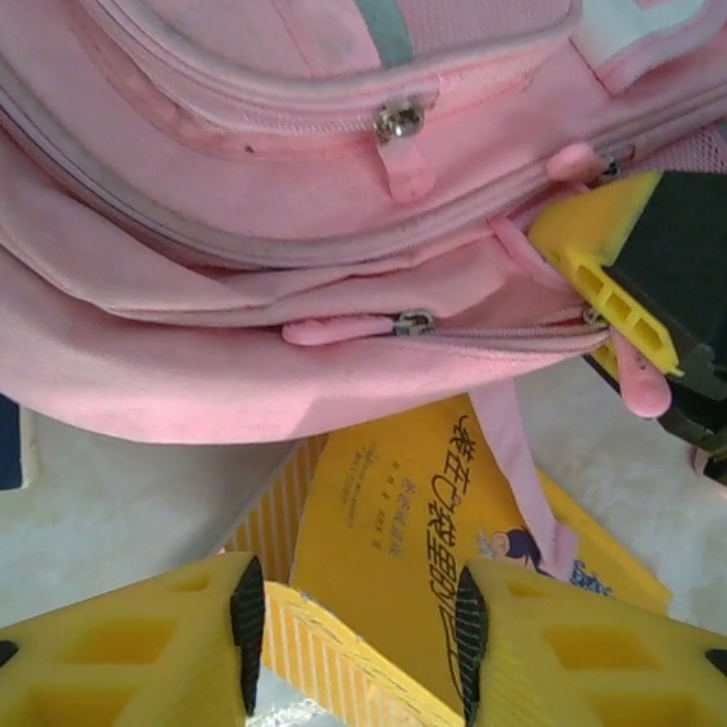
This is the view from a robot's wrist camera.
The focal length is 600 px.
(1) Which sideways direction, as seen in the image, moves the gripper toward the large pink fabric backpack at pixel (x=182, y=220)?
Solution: left
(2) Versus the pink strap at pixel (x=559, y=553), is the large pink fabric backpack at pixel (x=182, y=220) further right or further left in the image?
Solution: left
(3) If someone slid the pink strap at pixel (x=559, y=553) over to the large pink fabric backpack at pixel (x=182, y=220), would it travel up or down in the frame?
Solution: up
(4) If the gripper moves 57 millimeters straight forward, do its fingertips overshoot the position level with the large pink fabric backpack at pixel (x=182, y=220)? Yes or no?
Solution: no
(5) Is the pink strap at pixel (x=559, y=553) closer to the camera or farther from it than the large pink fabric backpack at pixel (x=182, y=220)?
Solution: farther
